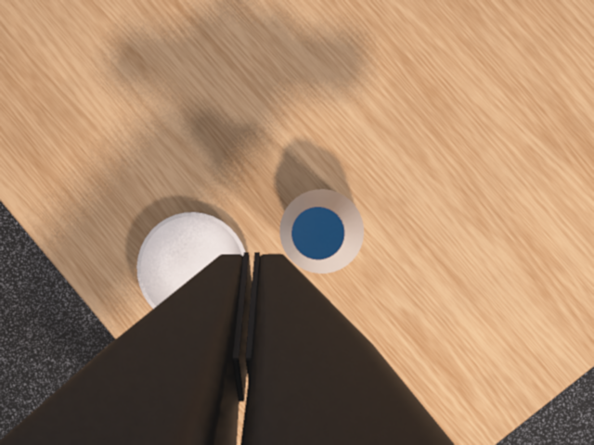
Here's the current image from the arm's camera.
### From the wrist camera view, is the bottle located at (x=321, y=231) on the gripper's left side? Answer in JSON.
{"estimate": false}

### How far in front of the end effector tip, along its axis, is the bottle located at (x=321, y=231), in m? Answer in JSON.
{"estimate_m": 0.143}

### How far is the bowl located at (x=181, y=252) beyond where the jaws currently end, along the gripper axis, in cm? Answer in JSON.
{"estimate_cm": 22.9}

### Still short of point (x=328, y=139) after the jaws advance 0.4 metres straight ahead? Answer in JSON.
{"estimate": false}

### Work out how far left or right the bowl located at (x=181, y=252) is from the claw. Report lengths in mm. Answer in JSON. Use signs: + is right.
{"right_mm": -84}

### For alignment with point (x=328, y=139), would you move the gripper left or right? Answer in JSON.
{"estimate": "right"}

